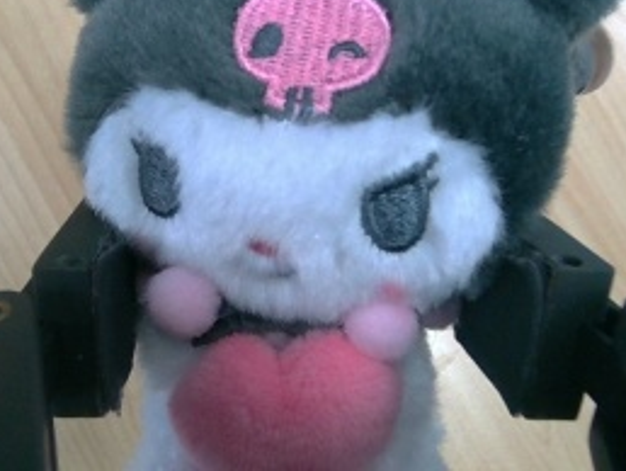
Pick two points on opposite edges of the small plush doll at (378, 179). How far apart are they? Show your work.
Actual size: about 6.6 cm
Opposite edges: (86, 179), (556, 179)
Apparent size = 556 - 86 = 470 px
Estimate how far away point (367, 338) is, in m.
0.074
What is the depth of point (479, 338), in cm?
8.6
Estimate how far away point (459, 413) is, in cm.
29.2
